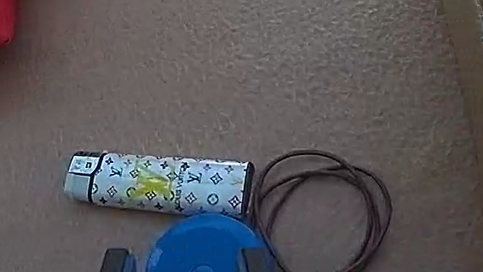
Operator: Which is it in the photo: is the round blue tape measure up or down from the patterned lighter?
Robot: Down
Operator: Is the gripper opening of 43 millimetres wide enough to fit around the patterned lighter? Reply YES or NO.
Robot: YES
